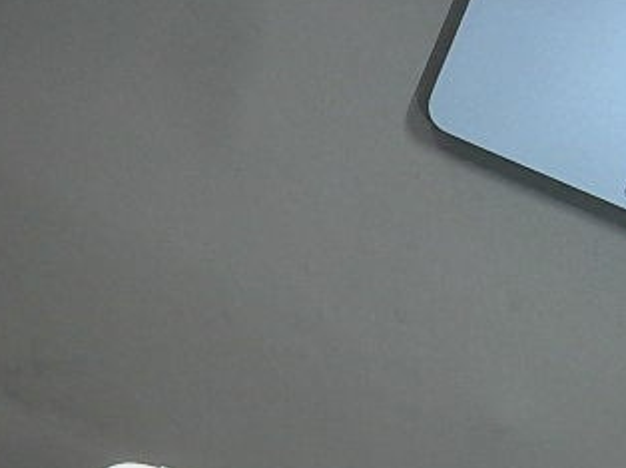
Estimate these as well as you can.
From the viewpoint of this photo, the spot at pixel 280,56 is 13.9 in away.
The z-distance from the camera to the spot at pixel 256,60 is 13.9 in.
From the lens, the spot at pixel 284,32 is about 13.9 in away.
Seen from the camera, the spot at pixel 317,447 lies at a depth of 14.2 in.
